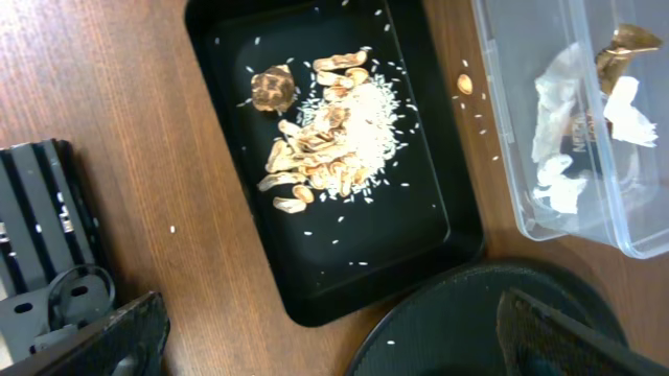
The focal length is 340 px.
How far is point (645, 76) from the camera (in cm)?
37.3
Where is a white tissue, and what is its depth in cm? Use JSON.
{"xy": [632, 126], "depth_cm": 35.1}
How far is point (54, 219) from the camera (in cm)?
24.2
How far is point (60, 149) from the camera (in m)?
0.25
